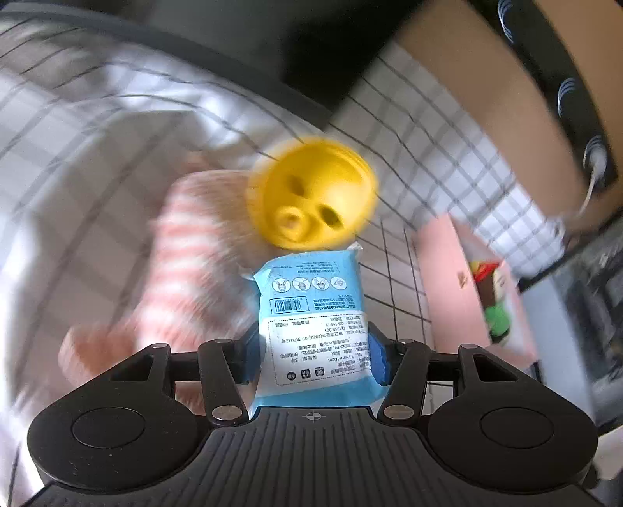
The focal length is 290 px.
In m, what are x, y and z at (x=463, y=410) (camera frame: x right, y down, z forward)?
(0.038, 0.037, 0.059)

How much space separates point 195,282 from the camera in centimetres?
14.9

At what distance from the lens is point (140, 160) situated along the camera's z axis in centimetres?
18.2

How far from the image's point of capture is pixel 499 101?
301 mm

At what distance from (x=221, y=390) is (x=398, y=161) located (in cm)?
34.4

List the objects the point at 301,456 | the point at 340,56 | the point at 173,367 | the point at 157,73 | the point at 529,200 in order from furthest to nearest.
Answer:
the point at 529,200 > the point at 157,73 > the point at 340,56 > the point at 173,367 > the point at 301,456

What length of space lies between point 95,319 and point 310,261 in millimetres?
128

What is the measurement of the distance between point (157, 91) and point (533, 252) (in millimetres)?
638

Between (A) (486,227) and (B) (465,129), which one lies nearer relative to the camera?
(B) (465,129)

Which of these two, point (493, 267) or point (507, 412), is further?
point (493, 267)

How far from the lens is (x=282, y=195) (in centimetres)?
22.5

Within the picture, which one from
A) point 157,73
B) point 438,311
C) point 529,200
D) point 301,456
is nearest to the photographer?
point 301,456

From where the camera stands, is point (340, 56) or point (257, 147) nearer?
point (340, 56)

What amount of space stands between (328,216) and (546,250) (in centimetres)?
48.8

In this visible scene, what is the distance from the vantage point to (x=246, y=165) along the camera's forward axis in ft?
0.89

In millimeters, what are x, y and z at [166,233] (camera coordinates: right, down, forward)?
(-92, -18, 166)

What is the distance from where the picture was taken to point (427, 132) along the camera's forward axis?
1.113 ft

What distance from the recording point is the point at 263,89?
19.6 centimetres

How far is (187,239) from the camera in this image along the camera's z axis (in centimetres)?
16.1

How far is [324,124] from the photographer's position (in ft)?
0.72

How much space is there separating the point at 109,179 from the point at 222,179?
0.09 metres

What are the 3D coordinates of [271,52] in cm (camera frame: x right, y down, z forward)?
(-3.1, -15.9, 17.6)

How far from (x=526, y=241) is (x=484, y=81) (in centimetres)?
30.4
